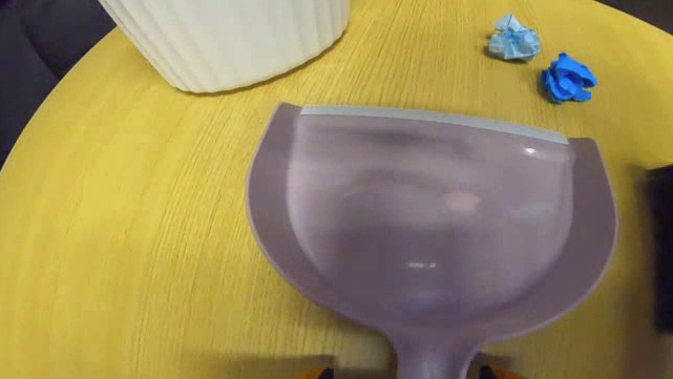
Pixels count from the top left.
**Question:** Determine whether the point at (440, 201) is located at a distance greater than 3 inches from the camera.
[A] No
[B] Yes
**Answer:** [B]

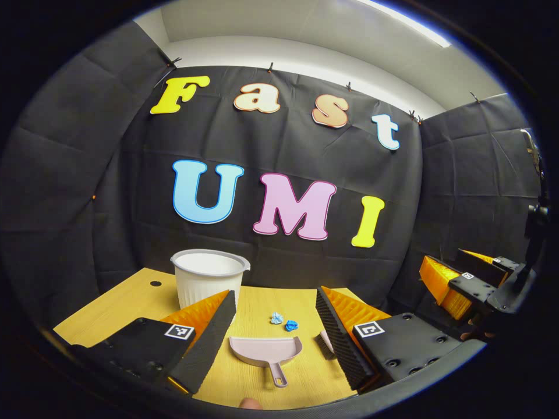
**Question:** Determine whether the point at (199, 328) is located at a distance greater than 1 inch from the camera.
[A] Yes
[B] No
**Answer:** [A]

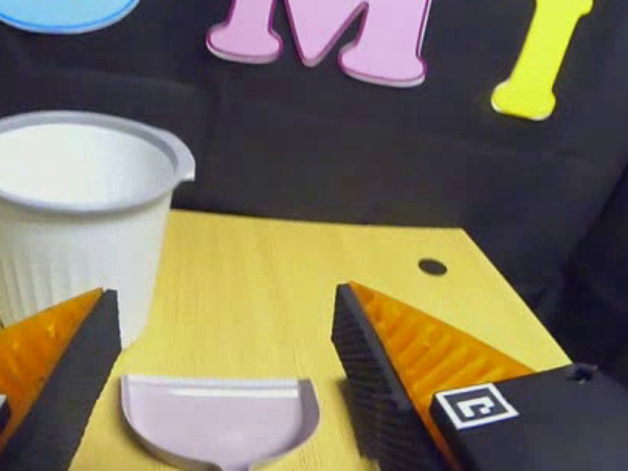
**Question:** Determine whether the point at (30, 445) is located at a distance greater than 5 inches from the camera.
[A] Yes
[B] No
**Answer:** [B]

